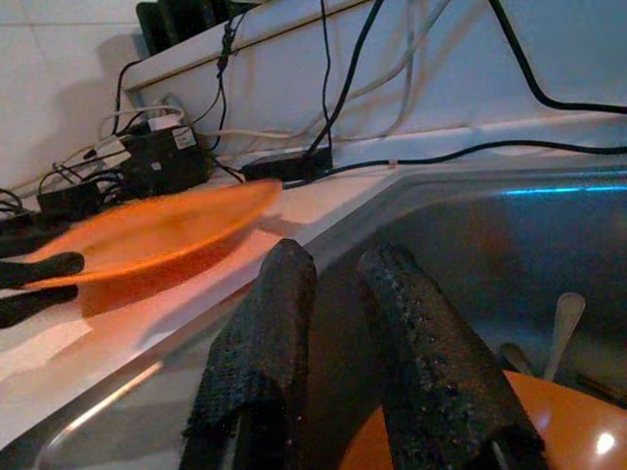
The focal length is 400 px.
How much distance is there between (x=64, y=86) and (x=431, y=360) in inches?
35.63

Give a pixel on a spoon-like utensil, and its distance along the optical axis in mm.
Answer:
(559, 328), 352 mm

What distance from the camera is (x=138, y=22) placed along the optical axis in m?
0.848

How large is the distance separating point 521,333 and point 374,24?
14.59 inches

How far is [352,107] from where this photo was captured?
0.520 m

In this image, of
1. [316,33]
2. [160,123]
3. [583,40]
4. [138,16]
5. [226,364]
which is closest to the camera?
[226,364]

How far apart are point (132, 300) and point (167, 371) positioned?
0.111m

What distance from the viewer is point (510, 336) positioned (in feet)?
1.284

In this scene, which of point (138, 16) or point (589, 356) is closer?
point (589, 356)

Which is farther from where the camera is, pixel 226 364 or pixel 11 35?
pixel 11 35

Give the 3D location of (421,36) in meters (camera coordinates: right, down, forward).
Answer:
(0.119, -0.214, 0.429)

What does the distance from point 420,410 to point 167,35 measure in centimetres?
88.4

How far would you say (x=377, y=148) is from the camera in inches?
20.51

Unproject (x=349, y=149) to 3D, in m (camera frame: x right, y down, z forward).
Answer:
(0.050, -0.114, 0.550)

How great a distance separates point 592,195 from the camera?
32.1cm

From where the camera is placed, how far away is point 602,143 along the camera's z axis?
1.206 ft

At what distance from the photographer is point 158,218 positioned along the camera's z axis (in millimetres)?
423

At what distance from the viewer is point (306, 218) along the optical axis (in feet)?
1.349
